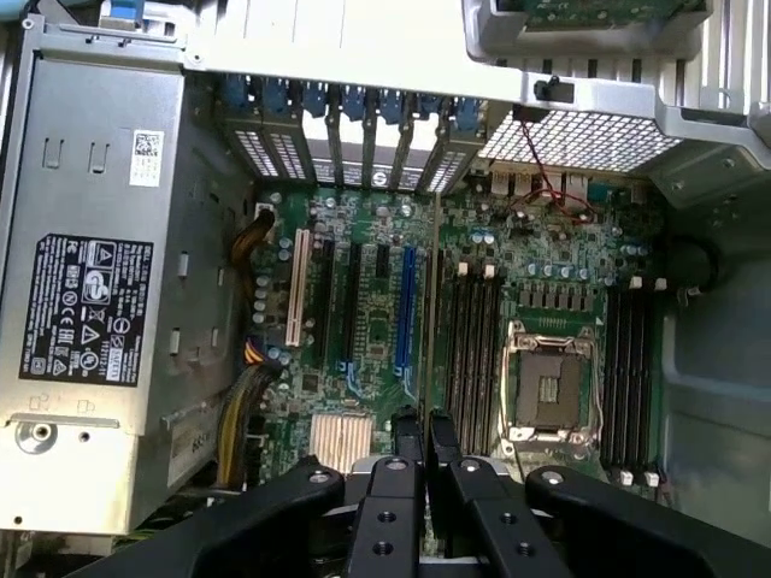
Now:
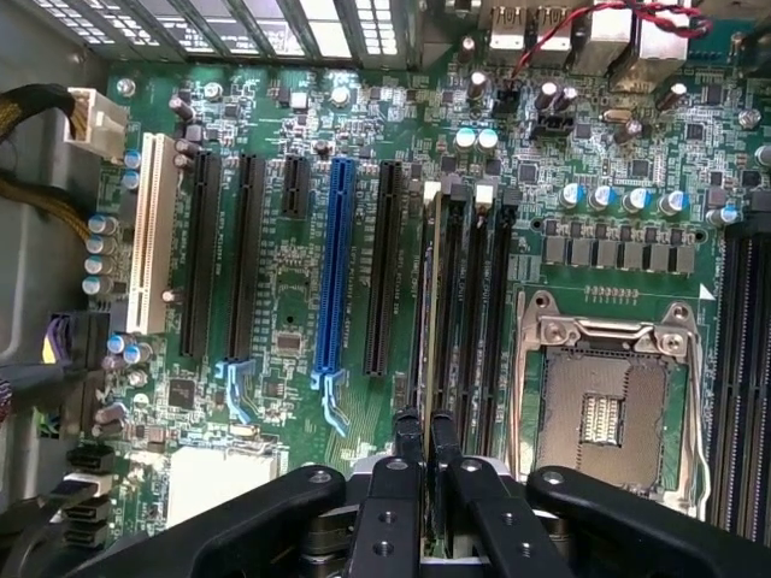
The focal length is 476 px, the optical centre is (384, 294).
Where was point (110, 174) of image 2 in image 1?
[265, 249]
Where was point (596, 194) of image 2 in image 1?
[544, 269]
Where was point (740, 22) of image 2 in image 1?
[610, 186]
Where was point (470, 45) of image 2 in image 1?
[480, 189]
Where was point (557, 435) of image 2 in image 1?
[526, 398]
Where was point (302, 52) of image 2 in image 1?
[388, 185]
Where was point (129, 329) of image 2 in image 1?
[287, 343]
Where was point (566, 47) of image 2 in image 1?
[529, 193]
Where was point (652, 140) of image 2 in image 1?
[571, 240]
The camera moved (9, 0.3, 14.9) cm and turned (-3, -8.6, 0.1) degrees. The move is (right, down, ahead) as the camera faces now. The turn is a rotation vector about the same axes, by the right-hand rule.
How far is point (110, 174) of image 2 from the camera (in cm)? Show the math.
Match in image 1: (265, 249)
Lens distortion: small
Without the rotation = (265, 249) rotated by (3, 8.6, -0.1) degrees = (338, 225)
Parallax in x = 338 - 110 = 228 px
Pixels from centre = 338 - 384 = -46 px
Depth = (focal length * move right - pixels from centre * move ahead) / parallax = (476 * 9 - (-46) * 14.9) / 228 = (4284 - (-685.4)) / 228 = 4969.4 / 228 = 21.8 cm
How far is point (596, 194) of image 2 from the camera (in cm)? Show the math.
Match in image 1: (544, 269)
Lens distortion: small
Without the rotation = (544, 269) rotated by (3, 8.6, -0.1) degrees = (629, 241)
Parallax in y = 241 - 194 = 47 px
Pixels from centre = 241 - 294 = -53 px
Depth = (focal length * move down - pixels from centre * move ahead) / parallax = (476 * 0.3 - (-53) * 14.9) / 47 = (142.8 - (-789.7)) / 47 = 932.5 / 47 = 19.8 cm
